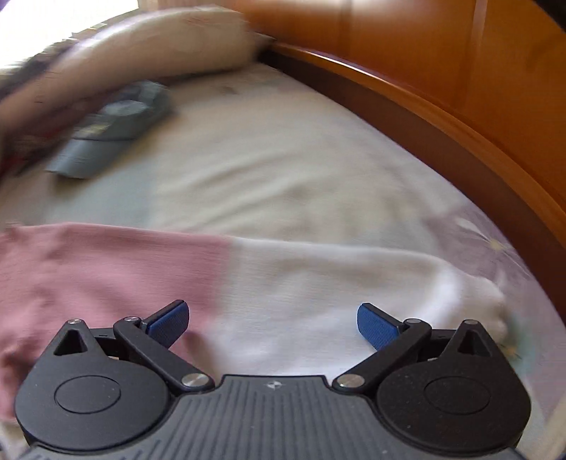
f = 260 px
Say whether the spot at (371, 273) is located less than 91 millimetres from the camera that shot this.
no
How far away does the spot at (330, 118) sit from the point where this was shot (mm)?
approximately 353 millimetres
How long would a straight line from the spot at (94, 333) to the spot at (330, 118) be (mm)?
approximately 382 millimetres
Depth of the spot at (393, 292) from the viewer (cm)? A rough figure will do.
approximately 16 centimetres
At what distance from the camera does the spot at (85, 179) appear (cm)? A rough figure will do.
approximately 30 centimetres
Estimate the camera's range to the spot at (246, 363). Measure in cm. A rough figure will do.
approximately 14 centimetres
